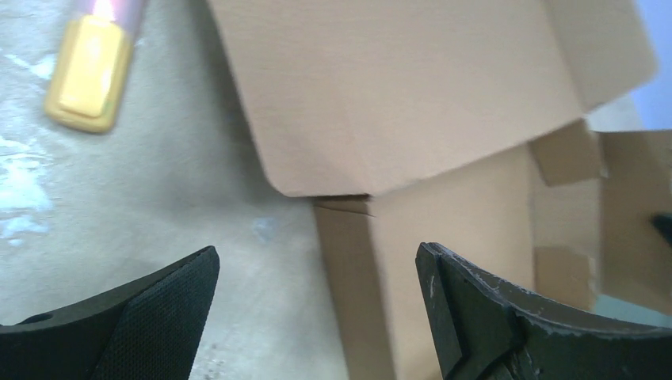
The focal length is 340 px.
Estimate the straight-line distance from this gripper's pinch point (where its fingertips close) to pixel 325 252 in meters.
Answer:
0.076

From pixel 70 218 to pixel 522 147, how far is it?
399 millimetres

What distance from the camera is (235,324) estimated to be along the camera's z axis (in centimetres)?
19.2

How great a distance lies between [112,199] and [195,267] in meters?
0.066

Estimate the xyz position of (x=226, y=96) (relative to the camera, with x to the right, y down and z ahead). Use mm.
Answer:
(-63, -53, 185)

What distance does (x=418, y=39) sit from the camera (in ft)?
0.693

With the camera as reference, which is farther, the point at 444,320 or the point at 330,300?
the point at 330,300

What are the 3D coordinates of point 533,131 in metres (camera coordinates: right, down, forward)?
(0.154, -0.050, 0.270)

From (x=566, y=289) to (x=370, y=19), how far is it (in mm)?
354

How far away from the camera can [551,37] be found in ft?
1.048

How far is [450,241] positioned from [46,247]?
277 mm

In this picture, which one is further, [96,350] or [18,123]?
[18,123]

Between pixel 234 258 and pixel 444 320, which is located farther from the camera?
pixel 234 258

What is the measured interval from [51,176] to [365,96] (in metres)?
0.146

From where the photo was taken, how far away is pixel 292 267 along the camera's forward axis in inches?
8.37

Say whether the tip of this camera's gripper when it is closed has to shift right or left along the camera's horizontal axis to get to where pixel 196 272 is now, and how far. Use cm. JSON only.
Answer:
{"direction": "left", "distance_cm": 4.5}

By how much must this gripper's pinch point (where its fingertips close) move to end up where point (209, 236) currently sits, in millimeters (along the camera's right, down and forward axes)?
(-63, -1, 34)

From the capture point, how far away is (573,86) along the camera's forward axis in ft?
1.076

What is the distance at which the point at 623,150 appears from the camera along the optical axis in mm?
314

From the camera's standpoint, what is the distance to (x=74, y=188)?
0.482 feet

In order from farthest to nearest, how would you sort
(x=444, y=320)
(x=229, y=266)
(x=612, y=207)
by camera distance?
1. (x=612, y=207)
2. (x=229, y=266)
3. (x=444, y=320)

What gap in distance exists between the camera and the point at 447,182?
0.302m

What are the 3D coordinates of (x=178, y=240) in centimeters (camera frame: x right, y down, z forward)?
(-8.3, 2.4, 17.3)

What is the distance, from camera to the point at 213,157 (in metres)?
0.182

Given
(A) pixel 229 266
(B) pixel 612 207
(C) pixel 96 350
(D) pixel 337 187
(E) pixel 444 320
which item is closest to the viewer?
(C) pixel 96 350

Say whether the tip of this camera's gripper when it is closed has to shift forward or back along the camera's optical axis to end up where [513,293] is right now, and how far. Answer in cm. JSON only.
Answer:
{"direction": "back", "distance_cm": 5.5}

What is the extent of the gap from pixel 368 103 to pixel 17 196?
158 mm
